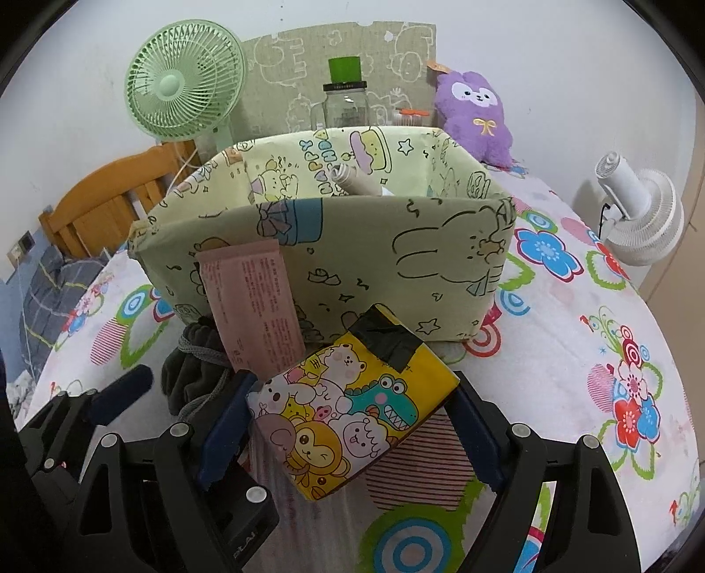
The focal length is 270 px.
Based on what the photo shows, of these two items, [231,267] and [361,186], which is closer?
[231,267]

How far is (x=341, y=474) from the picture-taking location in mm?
83

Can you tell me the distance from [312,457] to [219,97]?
0.445 m

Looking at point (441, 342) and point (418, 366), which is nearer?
point (418, 366)

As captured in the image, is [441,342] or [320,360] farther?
[441,342]

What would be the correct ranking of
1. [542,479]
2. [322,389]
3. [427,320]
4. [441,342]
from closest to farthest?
[542,479] → [322,389] → [427,320] → [441,342]

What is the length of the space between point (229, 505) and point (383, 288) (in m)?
0.108

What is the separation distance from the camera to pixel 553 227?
25.2 cm

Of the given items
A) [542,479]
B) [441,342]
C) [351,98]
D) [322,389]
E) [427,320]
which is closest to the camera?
[542,479]

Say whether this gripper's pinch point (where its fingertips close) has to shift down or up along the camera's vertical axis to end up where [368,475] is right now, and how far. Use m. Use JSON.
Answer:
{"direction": "down", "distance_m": 0.050}

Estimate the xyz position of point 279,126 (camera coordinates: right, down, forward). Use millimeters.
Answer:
(-156, -386, 492)

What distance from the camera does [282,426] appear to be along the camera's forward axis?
9.3 centimetres

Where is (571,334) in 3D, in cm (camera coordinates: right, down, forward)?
(16.8, 2.5, 15.5)

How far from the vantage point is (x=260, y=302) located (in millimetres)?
116

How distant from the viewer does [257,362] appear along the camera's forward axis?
127 millimetres

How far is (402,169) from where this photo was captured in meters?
0.218

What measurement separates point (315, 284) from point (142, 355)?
0.175 metres

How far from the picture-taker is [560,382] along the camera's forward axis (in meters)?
0.133

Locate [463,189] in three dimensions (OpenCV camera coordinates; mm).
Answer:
(66, -66, 139)

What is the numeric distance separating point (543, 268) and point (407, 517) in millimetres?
230

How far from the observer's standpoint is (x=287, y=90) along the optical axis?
0.430 m

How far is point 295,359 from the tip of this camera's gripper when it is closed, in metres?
0.029

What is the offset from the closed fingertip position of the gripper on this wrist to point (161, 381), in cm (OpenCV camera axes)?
(-11.7, 1.2, 0.3)

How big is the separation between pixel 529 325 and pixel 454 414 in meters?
0.114

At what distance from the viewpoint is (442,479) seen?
11.0 cm

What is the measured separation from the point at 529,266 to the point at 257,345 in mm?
230

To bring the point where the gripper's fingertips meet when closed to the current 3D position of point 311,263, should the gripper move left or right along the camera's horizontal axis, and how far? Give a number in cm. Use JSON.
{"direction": "left", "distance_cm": 1.8}
